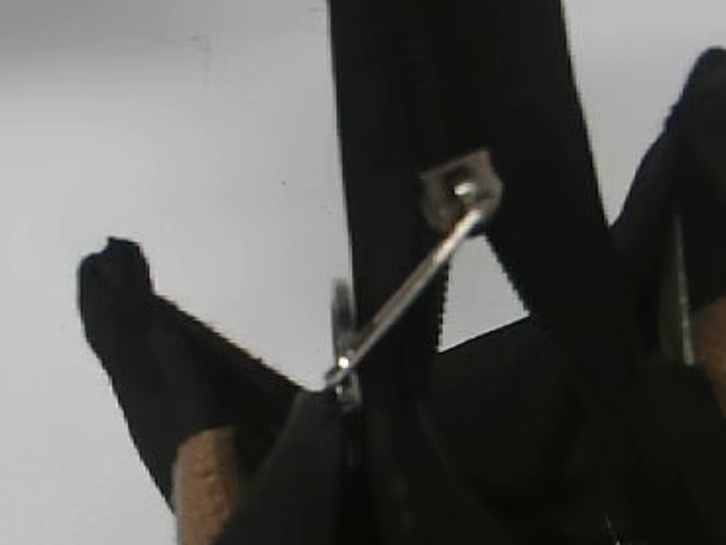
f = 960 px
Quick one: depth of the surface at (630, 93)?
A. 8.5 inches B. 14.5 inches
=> B.
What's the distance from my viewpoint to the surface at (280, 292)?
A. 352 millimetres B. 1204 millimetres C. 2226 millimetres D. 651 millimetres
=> A.
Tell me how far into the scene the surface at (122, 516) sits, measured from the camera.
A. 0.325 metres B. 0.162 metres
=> A.
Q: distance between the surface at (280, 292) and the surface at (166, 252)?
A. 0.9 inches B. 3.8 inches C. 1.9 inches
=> C.
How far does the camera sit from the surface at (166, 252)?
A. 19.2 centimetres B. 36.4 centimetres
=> B.
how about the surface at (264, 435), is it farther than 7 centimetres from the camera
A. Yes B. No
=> A.
